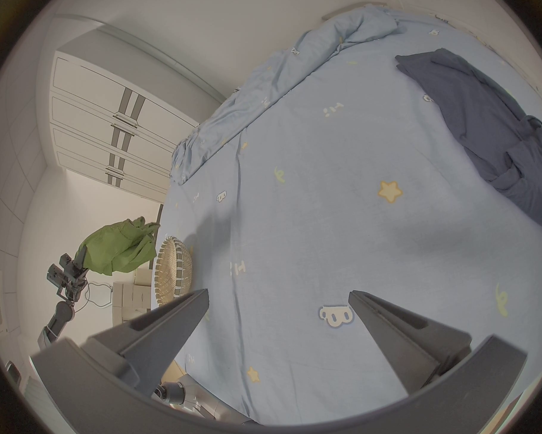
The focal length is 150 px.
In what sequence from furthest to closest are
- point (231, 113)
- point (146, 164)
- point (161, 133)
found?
1. point (146, 164)
2. point (161, 133)
3. point (231, 113)

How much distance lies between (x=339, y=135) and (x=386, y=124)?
96mm

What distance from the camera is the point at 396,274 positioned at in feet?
0.52

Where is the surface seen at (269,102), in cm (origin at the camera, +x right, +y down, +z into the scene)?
(-0.7, -40.5, 47.0)

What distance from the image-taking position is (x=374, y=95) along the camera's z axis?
0.782ft

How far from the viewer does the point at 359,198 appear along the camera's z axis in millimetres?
221

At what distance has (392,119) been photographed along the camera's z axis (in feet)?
0.68

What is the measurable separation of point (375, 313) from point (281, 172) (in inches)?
12.81

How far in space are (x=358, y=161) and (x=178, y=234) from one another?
0.75 m

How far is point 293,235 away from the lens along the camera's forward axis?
0.28 m

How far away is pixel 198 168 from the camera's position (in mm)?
742

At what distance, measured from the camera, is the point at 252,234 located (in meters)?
0.35

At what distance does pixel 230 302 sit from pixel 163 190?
81.32 inches

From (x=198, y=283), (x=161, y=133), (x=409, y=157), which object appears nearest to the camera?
(x=409, y=157)

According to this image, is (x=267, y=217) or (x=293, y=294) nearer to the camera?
(x=293, y=294)

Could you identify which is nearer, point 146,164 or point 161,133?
point 161,133

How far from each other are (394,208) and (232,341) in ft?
1.38

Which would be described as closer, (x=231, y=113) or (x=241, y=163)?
(x=241, y=163)

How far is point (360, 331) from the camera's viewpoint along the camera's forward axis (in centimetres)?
16.2

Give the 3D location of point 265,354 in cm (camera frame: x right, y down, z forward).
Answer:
(-1.3, 26.4, 23.6)

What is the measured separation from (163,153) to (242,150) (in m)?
1.28

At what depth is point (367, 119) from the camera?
0.788 feet

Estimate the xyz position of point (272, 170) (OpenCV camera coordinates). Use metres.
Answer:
(0.004, -0.113, 0.367)
